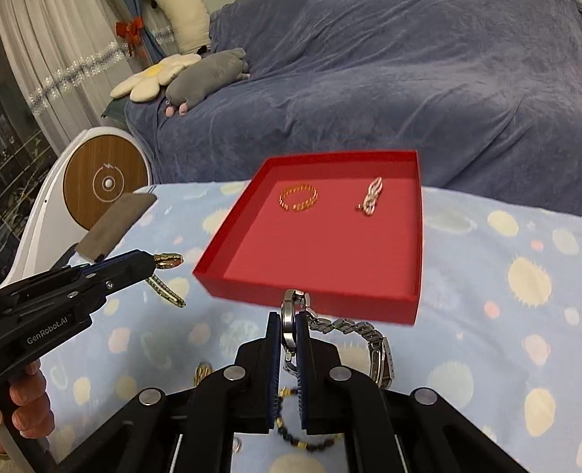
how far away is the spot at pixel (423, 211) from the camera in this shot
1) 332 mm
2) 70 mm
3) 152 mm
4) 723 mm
1
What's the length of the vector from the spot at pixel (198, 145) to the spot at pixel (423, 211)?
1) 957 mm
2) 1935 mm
1
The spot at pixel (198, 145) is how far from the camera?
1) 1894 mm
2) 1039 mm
2
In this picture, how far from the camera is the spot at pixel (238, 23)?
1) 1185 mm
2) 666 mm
1
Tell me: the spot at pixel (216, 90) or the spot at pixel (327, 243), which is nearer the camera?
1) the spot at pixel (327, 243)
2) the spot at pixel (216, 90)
1
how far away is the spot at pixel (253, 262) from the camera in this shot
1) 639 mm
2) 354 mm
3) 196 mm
2
